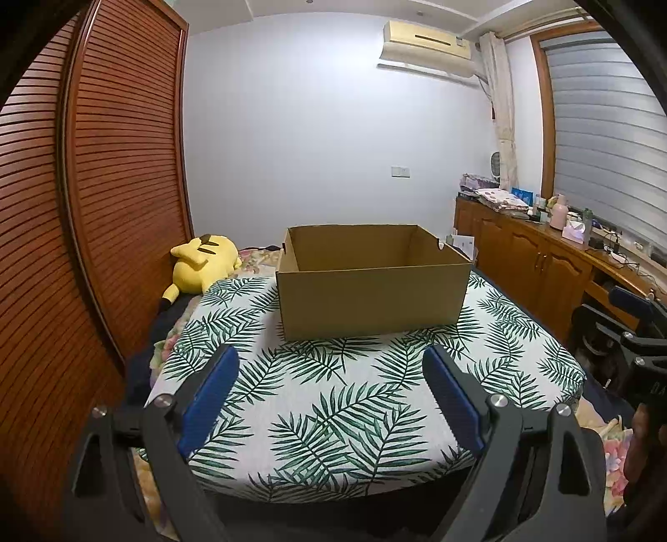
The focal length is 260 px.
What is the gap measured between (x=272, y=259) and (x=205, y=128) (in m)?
1.397

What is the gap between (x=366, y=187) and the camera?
6.849 ft

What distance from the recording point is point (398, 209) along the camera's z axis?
7.229 ft

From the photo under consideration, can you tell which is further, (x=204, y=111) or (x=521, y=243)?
(x=204, y=111)

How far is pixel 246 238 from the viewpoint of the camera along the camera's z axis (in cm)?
217.7

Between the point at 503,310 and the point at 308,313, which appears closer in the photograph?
the point at 308,313

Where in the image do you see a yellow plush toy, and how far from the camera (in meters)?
(204, 262), 0.974 meters

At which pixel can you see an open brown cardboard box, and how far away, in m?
(371, 298), 0.369 m

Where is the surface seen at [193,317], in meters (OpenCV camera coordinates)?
(-0.269, 0.078, 0.445)

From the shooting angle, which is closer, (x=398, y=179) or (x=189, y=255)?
(x=189, y=255)

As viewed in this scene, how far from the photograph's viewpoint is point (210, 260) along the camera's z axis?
40.50 inches

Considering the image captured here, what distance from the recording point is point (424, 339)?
39.3cm

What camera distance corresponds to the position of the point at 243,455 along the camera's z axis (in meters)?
0.211

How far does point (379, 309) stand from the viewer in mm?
382

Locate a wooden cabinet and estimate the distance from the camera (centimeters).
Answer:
[547, 258], 113.0 centimeters

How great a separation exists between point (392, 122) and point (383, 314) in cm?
204.1

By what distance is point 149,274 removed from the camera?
30.87 inches

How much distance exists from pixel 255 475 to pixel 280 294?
239 mm

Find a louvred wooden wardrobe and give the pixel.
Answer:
[84,208]

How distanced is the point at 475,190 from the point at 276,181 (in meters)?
1.651

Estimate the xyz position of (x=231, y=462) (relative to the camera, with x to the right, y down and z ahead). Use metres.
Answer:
(-0.104, 0.194, 0.200)

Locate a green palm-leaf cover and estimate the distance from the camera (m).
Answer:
[334, 400], 0.291 m
